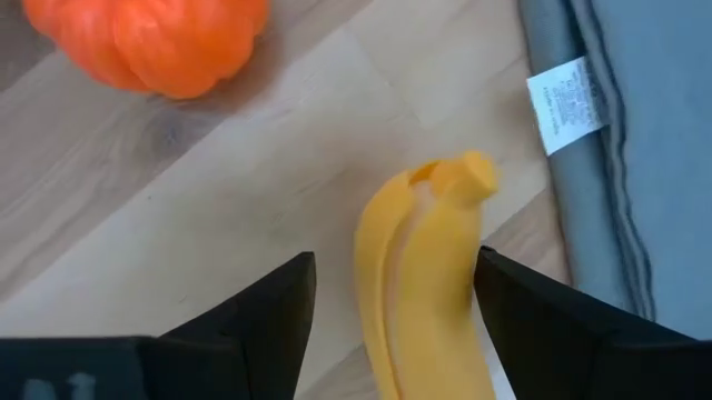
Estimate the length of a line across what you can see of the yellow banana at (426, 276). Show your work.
Actual size ≈ 3.2 cm
Edges: (356, 276), (472, 276)
Apparent size = 472 − 356 = 116 px
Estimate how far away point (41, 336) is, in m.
0.113
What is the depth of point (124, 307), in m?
0.115
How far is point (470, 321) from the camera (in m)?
0.102
